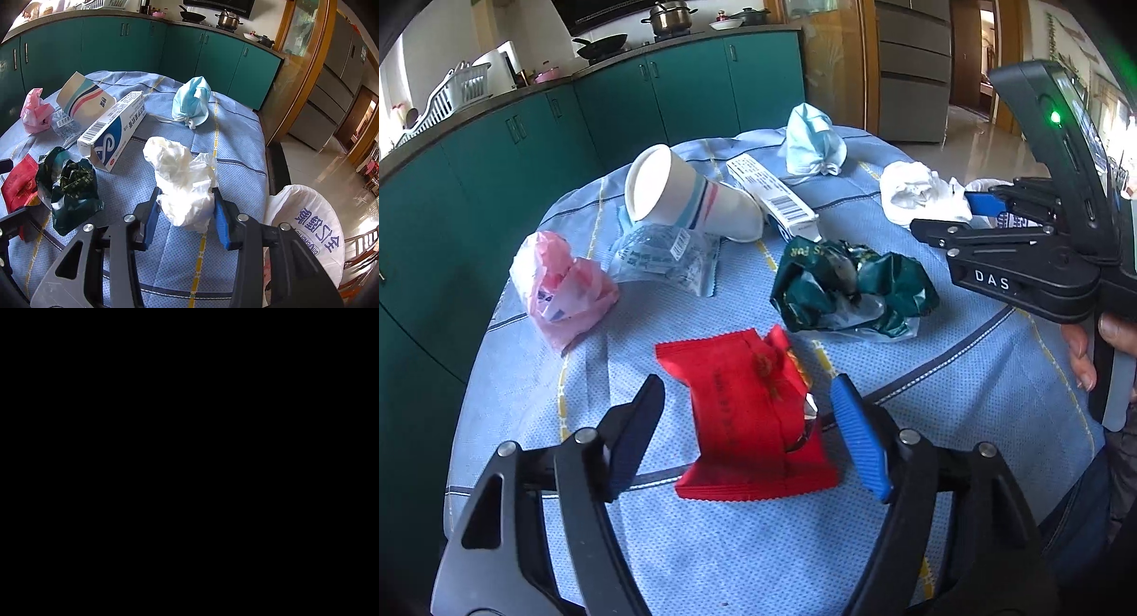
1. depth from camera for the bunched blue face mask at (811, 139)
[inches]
10.1
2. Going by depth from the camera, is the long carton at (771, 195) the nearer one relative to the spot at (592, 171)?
Yes.
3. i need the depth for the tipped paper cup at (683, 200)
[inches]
6.6
